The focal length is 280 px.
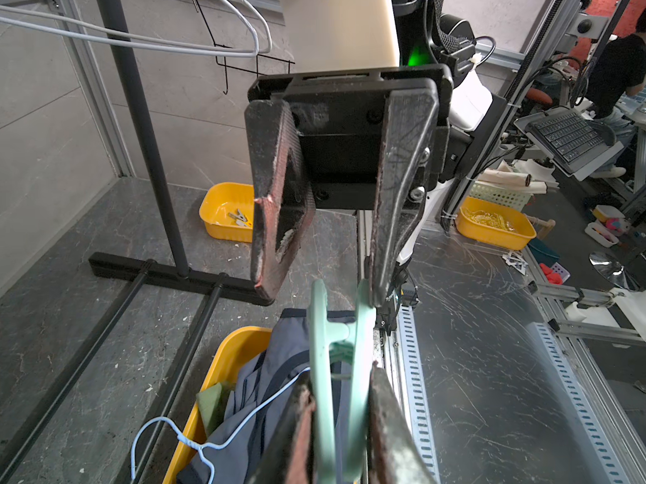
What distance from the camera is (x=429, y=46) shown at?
194 millimetres

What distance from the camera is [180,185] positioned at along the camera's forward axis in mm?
931

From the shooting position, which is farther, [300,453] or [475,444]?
[475,444]

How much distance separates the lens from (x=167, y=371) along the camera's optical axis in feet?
1.74

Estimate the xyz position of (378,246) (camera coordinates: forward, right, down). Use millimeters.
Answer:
(108, 22, 1)

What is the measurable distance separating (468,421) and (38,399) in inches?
29.07

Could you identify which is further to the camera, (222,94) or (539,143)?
(222,94)

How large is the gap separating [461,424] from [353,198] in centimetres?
56.8

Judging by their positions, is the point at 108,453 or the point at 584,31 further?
the point at 584,31

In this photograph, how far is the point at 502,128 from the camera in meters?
0.68

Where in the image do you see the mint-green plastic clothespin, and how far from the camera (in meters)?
[324,338], 0.090 meters

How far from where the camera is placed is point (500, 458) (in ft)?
1.65

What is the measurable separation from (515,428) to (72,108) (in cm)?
118.4

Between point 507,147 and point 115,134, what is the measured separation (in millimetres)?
1098

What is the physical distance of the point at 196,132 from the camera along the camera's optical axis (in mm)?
813

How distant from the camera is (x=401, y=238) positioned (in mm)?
135

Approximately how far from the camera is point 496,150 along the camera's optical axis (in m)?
0.73

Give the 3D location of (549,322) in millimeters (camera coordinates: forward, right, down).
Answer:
(714, 607, 201)
